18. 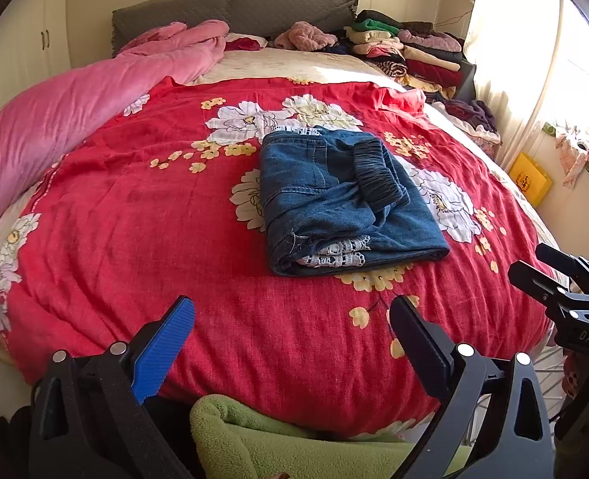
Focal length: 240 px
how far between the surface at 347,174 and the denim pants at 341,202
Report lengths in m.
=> 0.045
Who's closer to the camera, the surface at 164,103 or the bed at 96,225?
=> bed at 96,225
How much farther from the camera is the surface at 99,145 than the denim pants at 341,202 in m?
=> 0.105
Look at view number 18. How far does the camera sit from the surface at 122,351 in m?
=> 0.061
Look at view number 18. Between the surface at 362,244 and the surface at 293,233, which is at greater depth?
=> surface at 362,244
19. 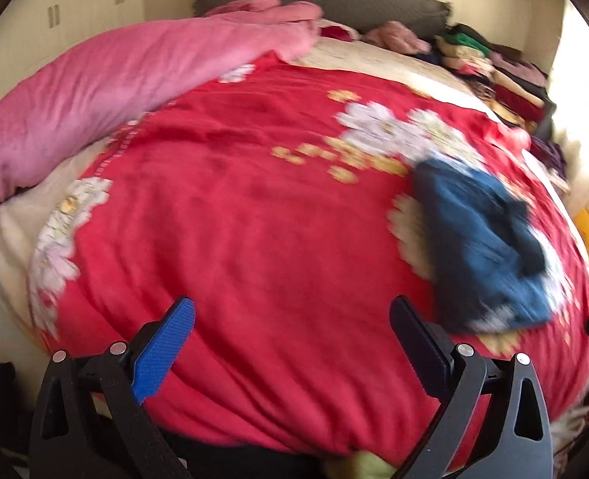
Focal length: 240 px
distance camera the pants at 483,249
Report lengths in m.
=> 0.153
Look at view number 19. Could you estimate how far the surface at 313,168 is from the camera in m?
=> 0.256
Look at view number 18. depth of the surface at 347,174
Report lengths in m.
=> 0.223
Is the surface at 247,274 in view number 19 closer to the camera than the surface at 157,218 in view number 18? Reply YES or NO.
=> YES.
